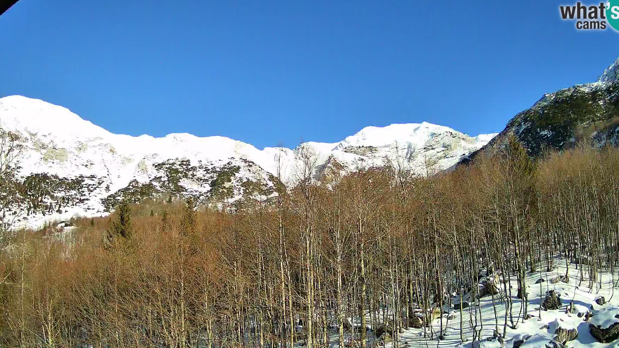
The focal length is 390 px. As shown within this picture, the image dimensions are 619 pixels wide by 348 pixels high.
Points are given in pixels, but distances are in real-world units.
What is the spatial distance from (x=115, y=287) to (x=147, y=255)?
280cm

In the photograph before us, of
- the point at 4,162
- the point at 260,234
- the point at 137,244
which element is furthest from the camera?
the point at 137,244

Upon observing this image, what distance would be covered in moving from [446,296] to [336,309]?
12.0m

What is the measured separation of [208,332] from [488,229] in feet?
61.0

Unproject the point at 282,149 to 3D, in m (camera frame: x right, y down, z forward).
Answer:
(-1.53, -1.41, 22.46)

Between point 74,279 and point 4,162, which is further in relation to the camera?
point 74,279

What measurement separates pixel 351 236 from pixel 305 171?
15.8 feet

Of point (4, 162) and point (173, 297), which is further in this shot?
point (173, 297)

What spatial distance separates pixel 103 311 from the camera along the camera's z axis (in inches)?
1013

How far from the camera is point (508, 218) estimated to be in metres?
23.2

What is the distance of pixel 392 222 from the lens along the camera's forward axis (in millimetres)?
23775

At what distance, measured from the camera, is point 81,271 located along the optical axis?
30795mm

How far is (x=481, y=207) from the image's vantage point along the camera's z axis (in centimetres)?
2523

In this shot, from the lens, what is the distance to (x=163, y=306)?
2410 cm

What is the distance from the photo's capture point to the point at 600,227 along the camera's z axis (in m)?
28.3

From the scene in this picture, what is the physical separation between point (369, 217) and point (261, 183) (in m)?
9.20

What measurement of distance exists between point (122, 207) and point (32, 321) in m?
15.9

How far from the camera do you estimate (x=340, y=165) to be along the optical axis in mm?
35419

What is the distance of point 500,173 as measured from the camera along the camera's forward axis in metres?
24.6

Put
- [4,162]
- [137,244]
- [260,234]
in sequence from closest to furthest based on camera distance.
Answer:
1. [4,162]
2. [260,234]
3. [137,244]

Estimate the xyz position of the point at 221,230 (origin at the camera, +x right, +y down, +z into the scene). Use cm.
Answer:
(-770, 496, 3409)

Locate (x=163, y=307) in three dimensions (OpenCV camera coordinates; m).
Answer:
(-9.02, 8.26, 24.10)
